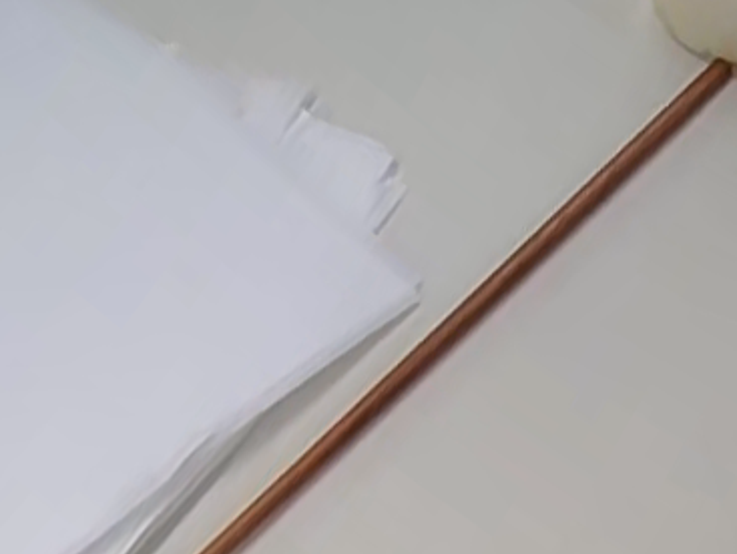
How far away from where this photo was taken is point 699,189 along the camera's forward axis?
435 mm

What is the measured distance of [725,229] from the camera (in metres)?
0.439

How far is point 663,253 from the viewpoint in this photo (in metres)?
0.441

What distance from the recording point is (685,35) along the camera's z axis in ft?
1.252

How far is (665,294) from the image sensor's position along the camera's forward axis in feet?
1.447

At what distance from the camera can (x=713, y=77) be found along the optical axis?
370 millimetres

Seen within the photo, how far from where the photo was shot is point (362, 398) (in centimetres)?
31.7

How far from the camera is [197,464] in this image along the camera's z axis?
0.302 metres

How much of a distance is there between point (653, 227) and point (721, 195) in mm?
29

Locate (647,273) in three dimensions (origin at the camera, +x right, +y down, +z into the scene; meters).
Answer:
(0.108, -0.001, 0.438)

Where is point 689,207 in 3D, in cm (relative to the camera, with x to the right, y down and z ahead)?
(12.4, -2.7, 43.7)

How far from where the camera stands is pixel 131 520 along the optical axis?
29.4 cm

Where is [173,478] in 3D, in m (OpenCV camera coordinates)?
(-0.051, 0.053, 0.299)
